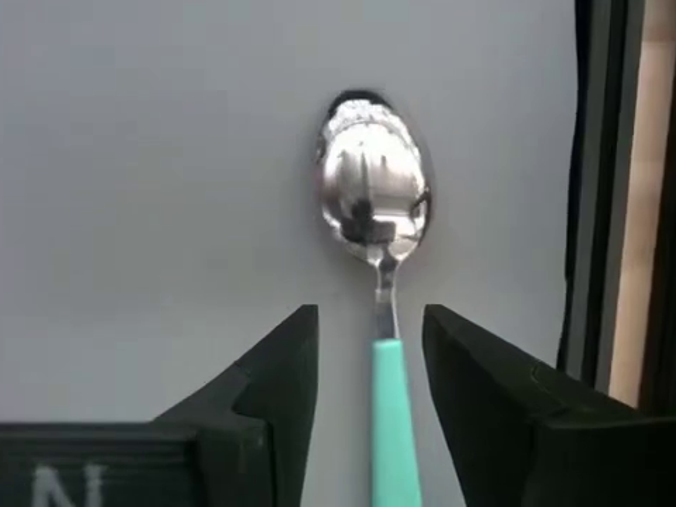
The teal handle — how much sideways and how much up or down to line up?
1: right: 1 cm / down: 6 cm
2: right: 1 cm / up: 6 cm
Answer: 1
I'm trying to aim at the black frame rail — tell me the sideways and up/down shift.
1: left: 9 cm / up: 1 cm
2: right: 9 cm / up: 1 cm
Answer: 2
Check whether the shiny bowl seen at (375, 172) sits less than 15 cm away from the jaw tips.
1: Yes
2: No
Answer: 1
how far ahead along the gripper direction is the teal handle
1: 2 cm
2: 4 cm
Answer: 2
If I'm looking through this camera, how far away is the black frame rail?
1: 12 cm
2: 5 cm
3: 17 cm
4: 8 cm
Answer: 3
